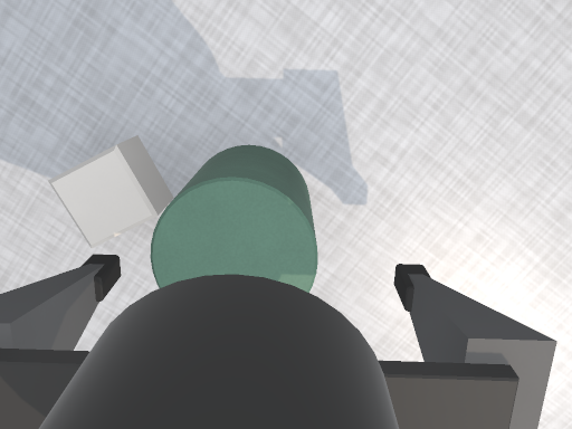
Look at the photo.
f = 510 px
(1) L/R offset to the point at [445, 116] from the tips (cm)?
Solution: right by 7.4
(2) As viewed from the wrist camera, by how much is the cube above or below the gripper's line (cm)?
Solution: up by 2.6
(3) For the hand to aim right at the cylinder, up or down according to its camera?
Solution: up
